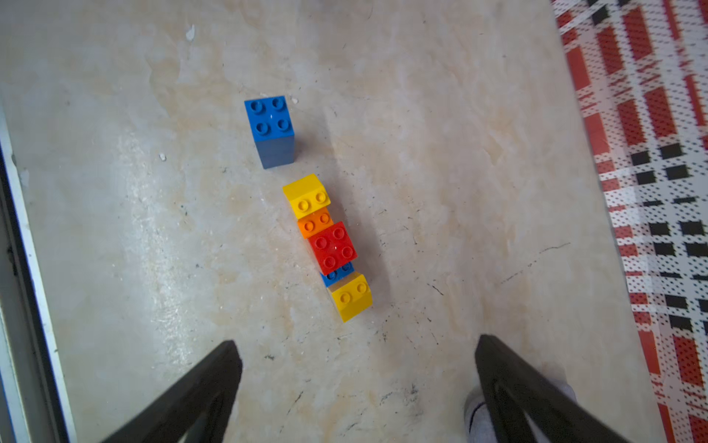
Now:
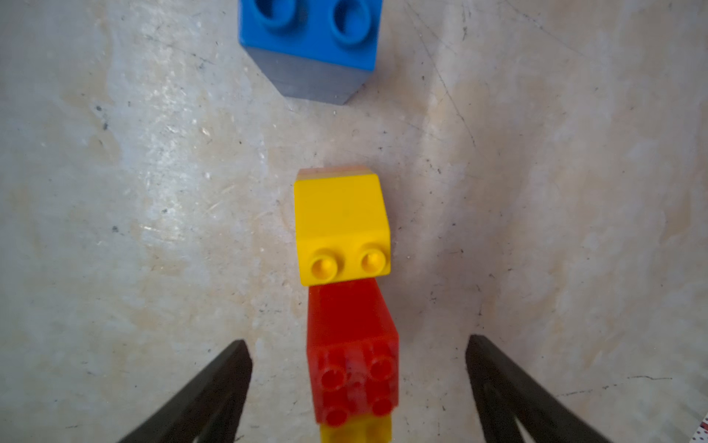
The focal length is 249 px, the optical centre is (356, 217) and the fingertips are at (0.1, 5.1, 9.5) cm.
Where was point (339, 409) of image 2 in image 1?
[329, 257]
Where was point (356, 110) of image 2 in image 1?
[300, 163]
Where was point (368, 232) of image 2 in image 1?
[316, 189]
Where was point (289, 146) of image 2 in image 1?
[274, 190]
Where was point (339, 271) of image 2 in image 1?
[309, 205]
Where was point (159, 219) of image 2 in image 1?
[219, 251]
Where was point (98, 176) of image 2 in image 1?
[185, 239]
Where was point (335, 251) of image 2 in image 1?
[306, 199]
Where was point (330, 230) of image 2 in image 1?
[300, 193]
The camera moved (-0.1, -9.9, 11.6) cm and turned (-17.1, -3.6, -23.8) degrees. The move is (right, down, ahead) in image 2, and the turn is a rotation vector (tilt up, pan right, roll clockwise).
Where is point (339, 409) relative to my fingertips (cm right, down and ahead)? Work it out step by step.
Same point in image 1: (329, 257)
Lens distortion: small
Corrected for the turn = (329, 257) rotated by (17.1, 3.6, 23.8) degrees = (346, 173)
Disparity in y = 173 - 409 = -236 px
Pixels from centre = 173 - 217 = -44 px
Depth = (focal length * move down - pixels from centre * move ahead) / disparity = (249 * (-9.9) - (-44) * 11.6) / (-236) = (-2465.1 - (-510.4)) / (-236) = -1954.7 / (-236) = 8.3 cm
Right of the camera: about -0.6 cm
Down from the camera: about 6.0 cm
Offset = (right, down, depth) - fingertips = (-0.6, 6.0, 8.3) - (0.1, 5.1, 9.5) = (-0.7, 0.9, -1.2) cm
If I closed now, would that point be between the fingertips? yes
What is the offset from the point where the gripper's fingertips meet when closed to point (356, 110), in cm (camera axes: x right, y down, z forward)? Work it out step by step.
Same point in image 1: (300, 163)
Lens distortion: small
Corrected for the turn = (300, 163) rotated by (17.1, 3.6, 23.8) degrees = (356, 62)
Disparity in y = 62 - 110 = -48 px
Pixels from centre = 62 - 217 = -155 px
Depth = (focal length * move down - pixels from centre * move ahead) / disparity = (249 * (-9.9) - (-155) * 11.6) / (-48) = (-2465.1 - (-1798)) / (-48) = -667.1 / (-48) = 13.9 cm
Right of the camera: about 0.0 cm
Down from the camera: about -5.6 cm
Offset = (right, down, depth) - fingertips = (0.0, -5.6, 13.9) - (0.1, 5.1, 9.5) = (-0.1, -10.7, 4.4) cm
If I closed now, would that point be between the fingertips? no
